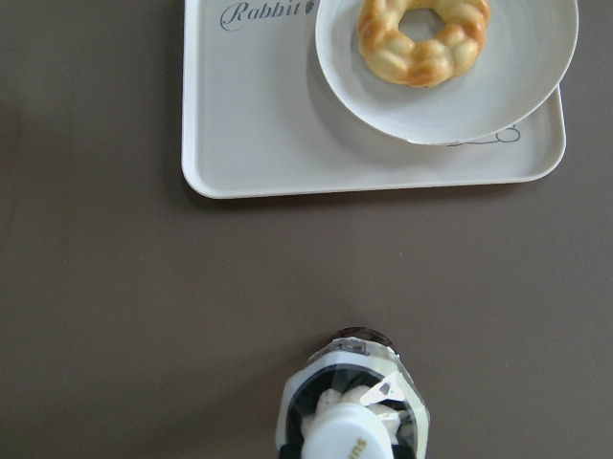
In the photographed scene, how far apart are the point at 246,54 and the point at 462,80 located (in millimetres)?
187

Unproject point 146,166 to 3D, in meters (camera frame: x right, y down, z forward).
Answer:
(-0.142, -0.054, 0.390)

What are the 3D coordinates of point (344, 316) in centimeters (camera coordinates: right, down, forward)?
(2.9, 7.0, 34.8)

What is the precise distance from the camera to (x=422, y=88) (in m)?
0.364

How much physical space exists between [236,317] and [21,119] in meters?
0.280

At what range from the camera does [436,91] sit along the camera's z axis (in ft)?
1.191

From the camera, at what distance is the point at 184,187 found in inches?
15.06

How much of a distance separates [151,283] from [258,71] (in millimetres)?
206

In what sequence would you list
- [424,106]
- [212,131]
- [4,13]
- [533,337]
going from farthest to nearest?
[4,13] > [212,131] > [424,106] > [533,337]

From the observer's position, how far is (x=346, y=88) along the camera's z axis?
37.0 cm

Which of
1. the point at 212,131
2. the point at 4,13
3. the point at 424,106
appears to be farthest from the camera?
the point at 4,13

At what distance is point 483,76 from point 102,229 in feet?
1.134

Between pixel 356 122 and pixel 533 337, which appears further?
pixel 356 122

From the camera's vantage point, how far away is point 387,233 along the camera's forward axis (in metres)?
0.354

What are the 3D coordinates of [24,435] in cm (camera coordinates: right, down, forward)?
(-23.5, 17.2, 36.5)

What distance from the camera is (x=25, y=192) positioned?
40.2cm

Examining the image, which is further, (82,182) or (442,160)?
(82,182)

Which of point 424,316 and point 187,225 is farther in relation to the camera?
point 187,225

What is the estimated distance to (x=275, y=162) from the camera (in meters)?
0.375

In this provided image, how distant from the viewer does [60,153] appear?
40.4cm

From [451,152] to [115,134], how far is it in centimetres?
29.4

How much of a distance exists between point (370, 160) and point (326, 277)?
0.339 ft

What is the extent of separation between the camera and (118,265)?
37.9 cm
